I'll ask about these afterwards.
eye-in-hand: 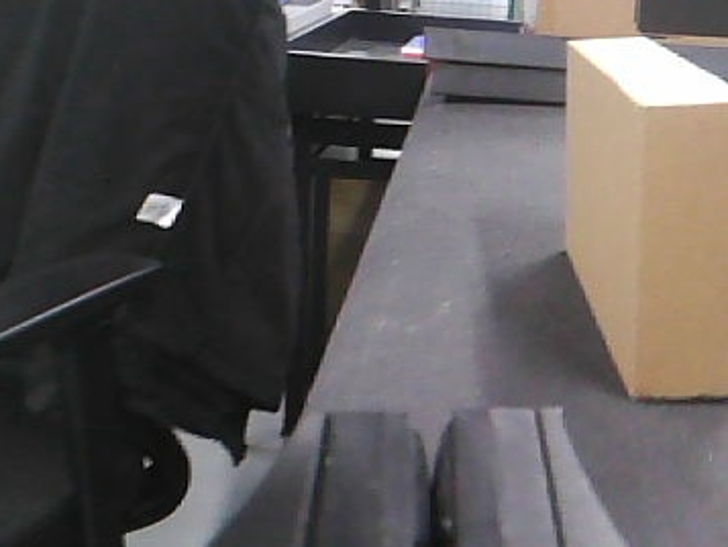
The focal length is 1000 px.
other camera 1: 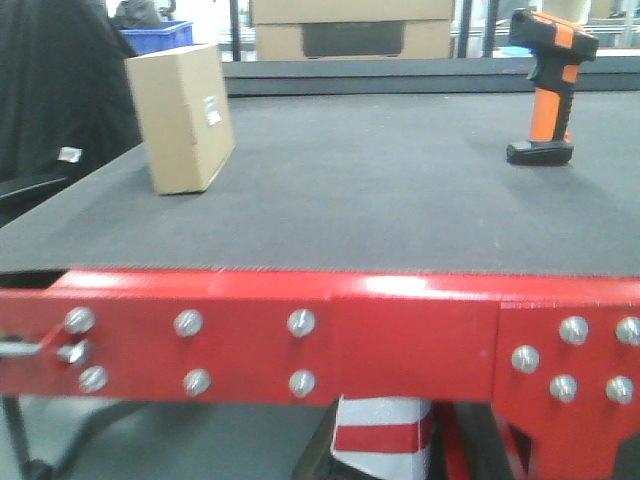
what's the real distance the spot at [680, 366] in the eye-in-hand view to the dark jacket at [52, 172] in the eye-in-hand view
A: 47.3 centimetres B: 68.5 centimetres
B
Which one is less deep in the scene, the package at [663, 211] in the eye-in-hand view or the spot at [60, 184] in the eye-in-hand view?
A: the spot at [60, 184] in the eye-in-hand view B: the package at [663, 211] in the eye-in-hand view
B
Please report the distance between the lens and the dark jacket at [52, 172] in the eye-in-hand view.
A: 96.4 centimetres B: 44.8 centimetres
A
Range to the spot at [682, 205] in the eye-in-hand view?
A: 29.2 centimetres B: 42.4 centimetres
B
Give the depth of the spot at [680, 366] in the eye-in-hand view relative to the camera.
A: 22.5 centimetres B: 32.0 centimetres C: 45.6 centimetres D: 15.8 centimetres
C
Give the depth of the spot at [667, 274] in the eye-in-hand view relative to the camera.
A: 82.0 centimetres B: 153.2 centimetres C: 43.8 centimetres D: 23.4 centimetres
C
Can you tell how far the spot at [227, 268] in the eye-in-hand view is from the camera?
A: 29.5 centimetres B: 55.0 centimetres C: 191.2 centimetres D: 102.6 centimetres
D
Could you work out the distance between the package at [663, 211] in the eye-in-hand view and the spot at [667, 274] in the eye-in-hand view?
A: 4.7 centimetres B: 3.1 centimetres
B
